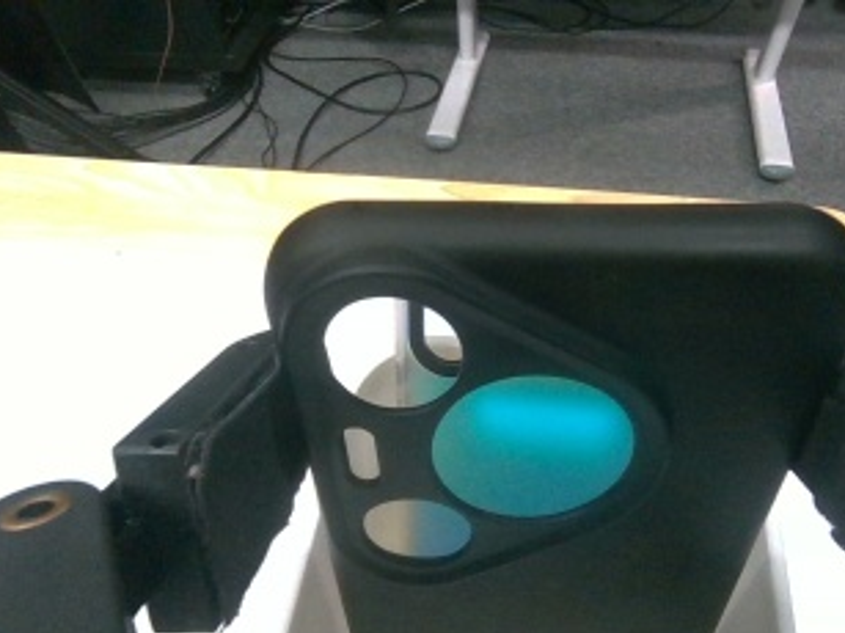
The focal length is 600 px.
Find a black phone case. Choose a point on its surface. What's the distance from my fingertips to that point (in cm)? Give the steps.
Where the fingertips would meet: at (533, 364), depth ≈ 11.2 cm
Black phone case: at (593, 414), depth ≈ 8.3 cm
Forward = object depth - fingertip depth = 8.3 - 11.2 = -2.9 cm
Right of the fingertips ≈ 0.6 cm
Down from the fingertips ≈ 0.5 cm
Straight-line distance = sqrt(forward^2 + right^2 + down^2) = sqrt((-2.9)^2 + 0.6^2 + 0.5^2) = 3.0 cm
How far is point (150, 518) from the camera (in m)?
0.068
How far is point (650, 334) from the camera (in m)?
0.077
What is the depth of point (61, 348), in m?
0.271
